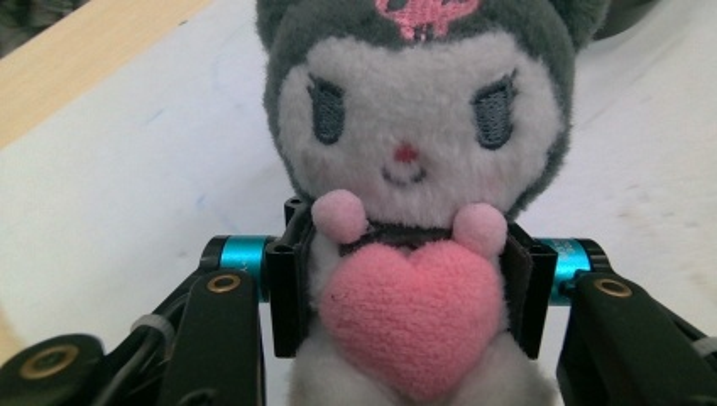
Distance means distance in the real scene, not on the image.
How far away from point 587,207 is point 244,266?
0.23m

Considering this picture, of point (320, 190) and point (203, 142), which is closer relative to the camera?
point (320, 190)

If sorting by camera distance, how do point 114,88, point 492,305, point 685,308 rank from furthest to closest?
1. point 114,88
2. point 685,308
3. point 492,305

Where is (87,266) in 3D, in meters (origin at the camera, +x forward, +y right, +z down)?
(0.220, -0.164, 0.038)

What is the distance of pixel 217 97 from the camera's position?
0.25m

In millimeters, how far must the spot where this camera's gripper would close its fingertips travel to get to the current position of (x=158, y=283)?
171

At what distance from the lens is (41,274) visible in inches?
8.61

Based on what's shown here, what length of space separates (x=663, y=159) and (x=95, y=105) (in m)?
0.38

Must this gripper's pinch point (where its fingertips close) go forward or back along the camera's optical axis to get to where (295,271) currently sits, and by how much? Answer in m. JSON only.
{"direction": "back", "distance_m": 0.041}

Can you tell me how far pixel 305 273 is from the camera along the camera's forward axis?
7.5 centimetres

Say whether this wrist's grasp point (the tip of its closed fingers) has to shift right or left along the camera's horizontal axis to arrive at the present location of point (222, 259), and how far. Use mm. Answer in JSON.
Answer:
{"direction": "left", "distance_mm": 39}

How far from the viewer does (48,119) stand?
0.795 ft

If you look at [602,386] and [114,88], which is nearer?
[602,386]

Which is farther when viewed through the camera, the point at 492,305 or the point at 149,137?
the point at 149,137

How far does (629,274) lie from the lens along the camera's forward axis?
0.22 m

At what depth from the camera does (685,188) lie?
233mm

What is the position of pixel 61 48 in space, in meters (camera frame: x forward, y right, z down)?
(0.260, -0.212, -0.111)

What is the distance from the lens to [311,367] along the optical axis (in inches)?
2.44

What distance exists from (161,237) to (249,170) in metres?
0.07

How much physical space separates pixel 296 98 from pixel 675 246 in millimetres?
265

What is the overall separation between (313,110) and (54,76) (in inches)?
11.32

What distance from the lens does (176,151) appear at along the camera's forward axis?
237mm

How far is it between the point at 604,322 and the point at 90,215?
0.27 metres

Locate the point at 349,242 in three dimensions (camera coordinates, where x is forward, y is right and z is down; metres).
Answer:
(0.066, -0.002, 0.007)

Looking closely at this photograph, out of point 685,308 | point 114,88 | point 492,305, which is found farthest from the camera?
point 114,88

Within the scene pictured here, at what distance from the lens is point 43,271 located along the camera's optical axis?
0.22 m

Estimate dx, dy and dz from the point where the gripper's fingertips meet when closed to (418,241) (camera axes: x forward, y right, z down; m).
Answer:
(-0.049, 0.001, -0.001)
